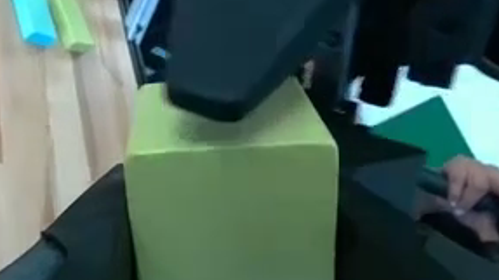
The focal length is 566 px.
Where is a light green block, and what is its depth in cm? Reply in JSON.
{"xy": [230, 204], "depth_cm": 8.2}
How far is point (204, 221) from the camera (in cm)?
8.3
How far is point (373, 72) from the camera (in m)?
0.14
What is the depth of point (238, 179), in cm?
8.1
